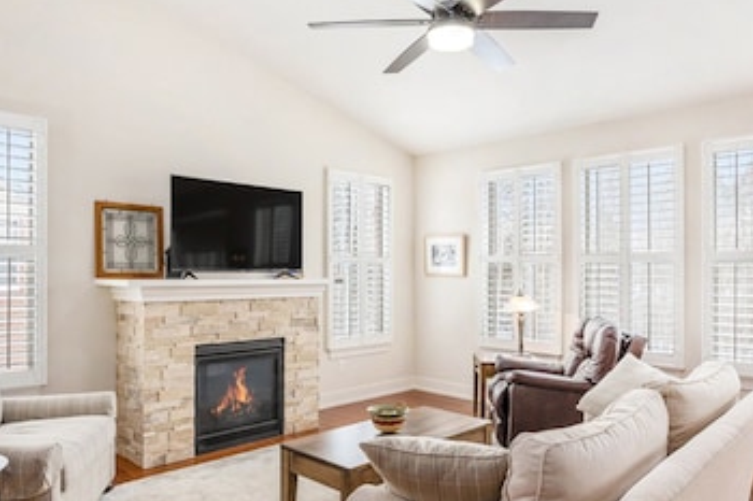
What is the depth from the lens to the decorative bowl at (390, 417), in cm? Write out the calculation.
Edge pixels: (367, 412), (407, 412)
Actual size across the view: about 22.8 cm
Size in the image = 407 - 367 = 40 px
Focal length: about 620 px
Distance = focal length * actual size / size in the image = 620 * 22.8 / 40 = 353.4 cm
